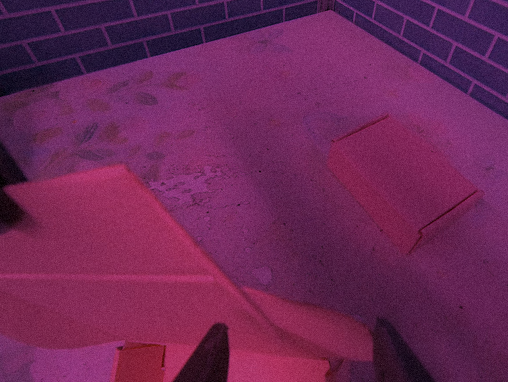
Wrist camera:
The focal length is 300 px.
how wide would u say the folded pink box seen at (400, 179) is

155 mm

